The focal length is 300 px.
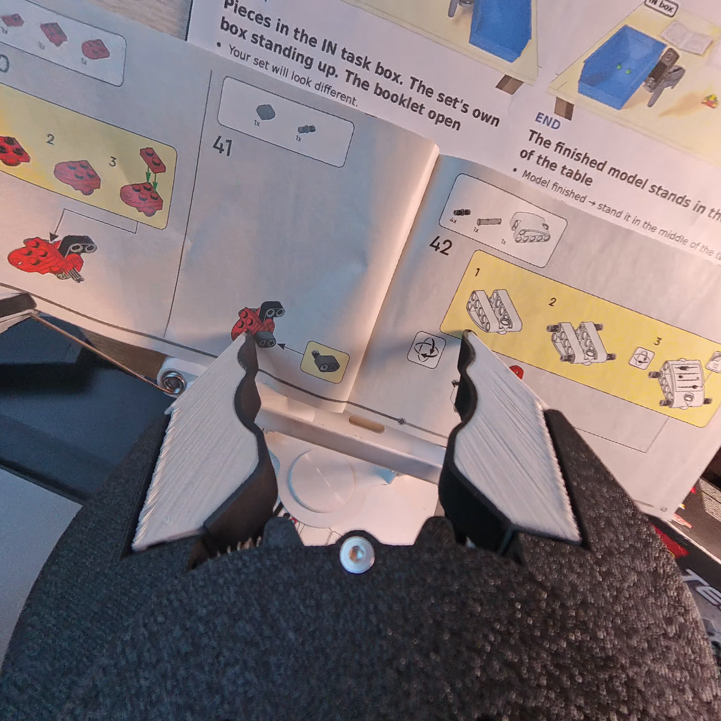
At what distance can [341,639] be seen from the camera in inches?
1.68

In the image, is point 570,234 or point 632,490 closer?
point 570,234

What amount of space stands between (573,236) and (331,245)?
0.106 meters

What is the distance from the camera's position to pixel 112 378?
31.0cm

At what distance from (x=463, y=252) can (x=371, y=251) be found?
0.040m

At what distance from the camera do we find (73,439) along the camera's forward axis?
0.259 metres

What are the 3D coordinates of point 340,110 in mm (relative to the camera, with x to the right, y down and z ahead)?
(-8, -98, 119)

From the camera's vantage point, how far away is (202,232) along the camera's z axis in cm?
12.7

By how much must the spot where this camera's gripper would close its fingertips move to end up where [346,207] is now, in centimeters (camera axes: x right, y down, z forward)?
(-0.6, -4.8, -2.9)

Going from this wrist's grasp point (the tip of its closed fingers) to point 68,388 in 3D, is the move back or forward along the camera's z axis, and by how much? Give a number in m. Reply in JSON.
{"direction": "forward", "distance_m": 0.134}

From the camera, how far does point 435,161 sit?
12.5 centimetres

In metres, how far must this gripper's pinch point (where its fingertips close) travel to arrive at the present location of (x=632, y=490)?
0.175

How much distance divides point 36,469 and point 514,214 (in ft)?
1.203

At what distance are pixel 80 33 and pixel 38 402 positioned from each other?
0.290 m

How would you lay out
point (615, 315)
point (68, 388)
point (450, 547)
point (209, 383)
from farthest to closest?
point (68, 388), point (615, 315), point (209, 383), point (450, 547)

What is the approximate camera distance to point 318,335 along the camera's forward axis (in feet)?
0.451

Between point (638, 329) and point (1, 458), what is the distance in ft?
1.416

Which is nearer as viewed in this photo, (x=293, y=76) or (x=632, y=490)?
(x=293, y=76)

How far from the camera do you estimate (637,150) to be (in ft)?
0.419

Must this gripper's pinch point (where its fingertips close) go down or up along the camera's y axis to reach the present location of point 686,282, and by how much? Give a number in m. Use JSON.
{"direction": "up", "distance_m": 0.021}

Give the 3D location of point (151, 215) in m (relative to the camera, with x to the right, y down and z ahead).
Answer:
(-0.088, -0.061, 0.127)

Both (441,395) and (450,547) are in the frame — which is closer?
(450,547)

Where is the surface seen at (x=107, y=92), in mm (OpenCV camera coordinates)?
(-99, -104, 118)

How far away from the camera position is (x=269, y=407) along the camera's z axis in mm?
140

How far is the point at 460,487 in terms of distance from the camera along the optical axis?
6.9 cm

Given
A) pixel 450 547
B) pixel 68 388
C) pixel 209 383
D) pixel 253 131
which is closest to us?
pixel 450 547

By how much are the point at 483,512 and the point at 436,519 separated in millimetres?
12
